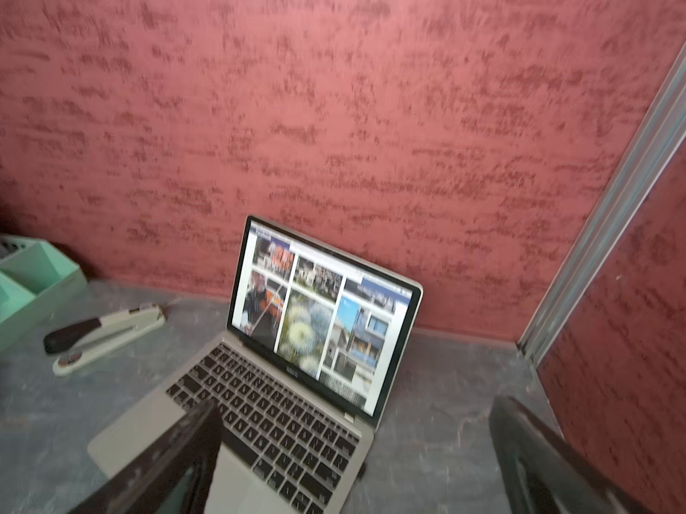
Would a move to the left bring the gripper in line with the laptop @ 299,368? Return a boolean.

true

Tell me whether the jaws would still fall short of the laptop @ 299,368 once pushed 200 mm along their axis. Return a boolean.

true

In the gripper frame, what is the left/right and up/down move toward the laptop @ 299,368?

left: 87 mm and down: 268 mm

